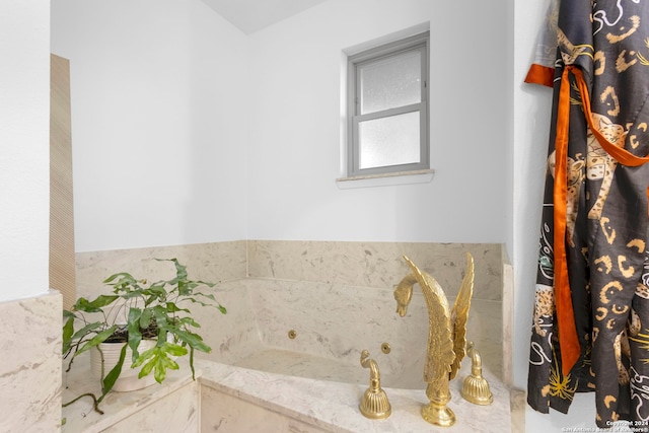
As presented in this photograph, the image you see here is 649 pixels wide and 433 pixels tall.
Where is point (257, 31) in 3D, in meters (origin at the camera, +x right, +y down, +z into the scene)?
(-0.50, -1.36, 2.15)

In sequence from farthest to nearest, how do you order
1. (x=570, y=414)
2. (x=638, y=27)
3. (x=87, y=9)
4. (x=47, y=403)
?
(x=87, y=9) → (x=570, y=414) → (x=638, y=27) → (x=47, y=403)

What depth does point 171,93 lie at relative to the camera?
1.69m

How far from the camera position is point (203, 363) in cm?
91

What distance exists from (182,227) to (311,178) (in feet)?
2.78

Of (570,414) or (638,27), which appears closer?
(638,27)

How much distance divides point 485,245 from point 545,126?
32.1 inches

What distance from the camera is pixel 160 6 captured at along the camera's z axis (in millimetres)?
1643

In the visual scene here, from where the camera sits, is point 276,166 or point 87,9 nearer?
point 87,9

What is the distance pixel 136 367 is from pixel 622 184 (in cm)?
122

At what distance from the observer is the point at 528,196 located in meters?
0.82

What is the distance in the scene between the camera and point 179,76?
68.2 inches

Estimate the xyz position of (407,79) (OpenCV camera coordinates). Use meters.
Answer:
(0.51, -0.85, 1.82)

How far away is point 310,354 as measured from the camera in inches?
68.2

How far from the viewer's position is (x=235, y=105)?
6.85 feet

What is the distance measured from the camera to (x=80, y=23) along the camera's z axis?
1327 millimetres

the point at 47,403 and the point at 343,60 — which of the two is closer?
the point at 47,403

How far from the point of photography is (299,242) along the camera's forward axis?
6.40ft

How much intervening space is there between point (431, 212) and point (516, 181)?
0.78 m

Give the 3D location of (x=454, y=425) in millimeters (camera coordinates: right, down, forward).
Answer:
(292, 469, 656)

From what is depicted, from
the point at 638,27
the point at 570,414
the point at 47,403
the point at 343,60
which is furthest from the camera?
the point at 343,60

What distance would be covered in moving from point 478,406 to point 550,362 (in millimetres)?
205

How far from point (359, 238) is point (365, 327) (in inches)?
19.8
